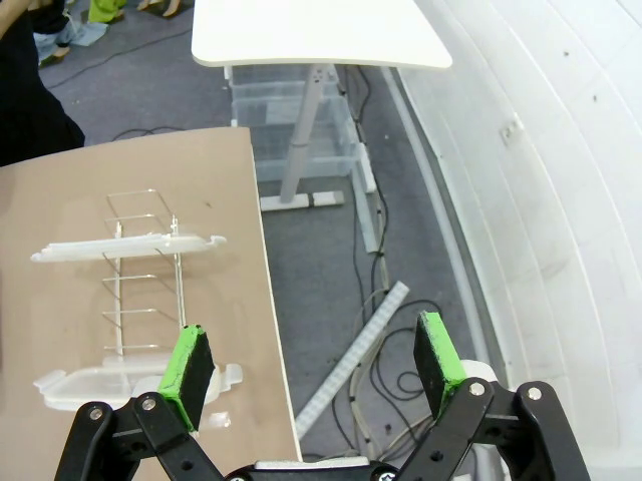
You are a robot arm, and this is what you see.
The z-distance from the camera to pixel (251, 92) is 1.58 m.
Of pixel (440, 176) and pixel (357, 295), the lower depth value goes to pixel (357, 295).
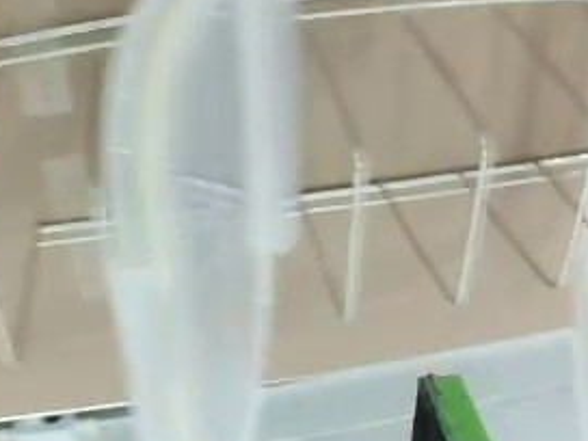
The z-distance from the camera to pixel (401, 411) is 1.62 m.
Of pixel (271, 27) and pixel (344, 122), the lower depth value goes to pixel (271, 27).
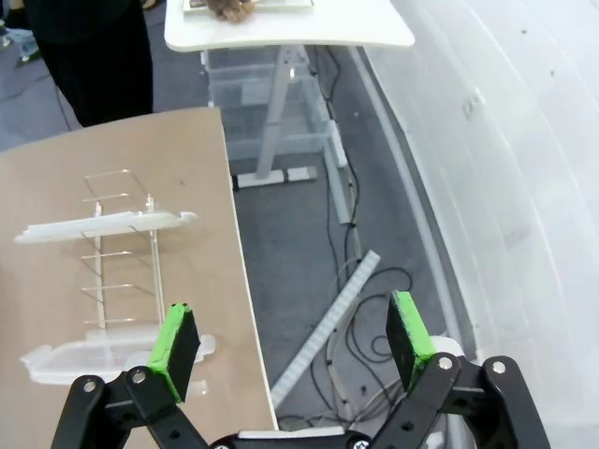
The z-distance from the camera to pixel (314, 212) is 1.54 m.
Of pixel (200, 127) and pixel (166, 357), the lower depth value goes to pixel (166, 357).
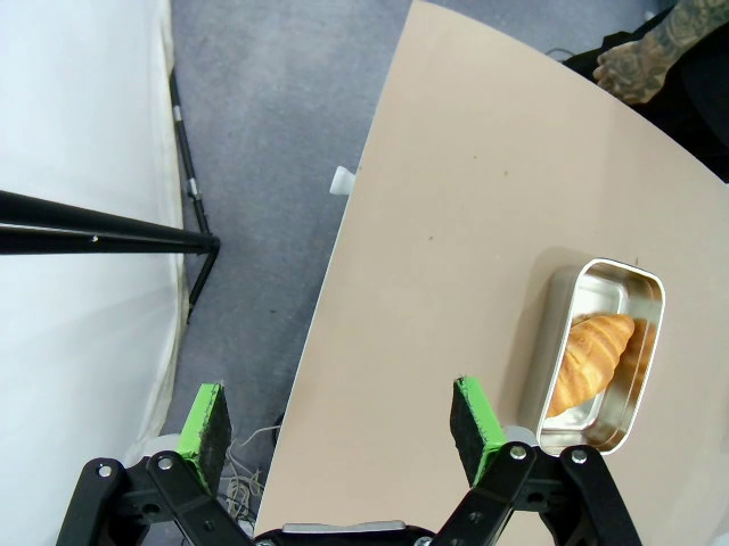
The z-distance from the camera to pixel (137, 196) is 0.91 m.
Of pixel (633, 225) and pixel (281, 256), the lower depth value goes to pixel (633, 225).
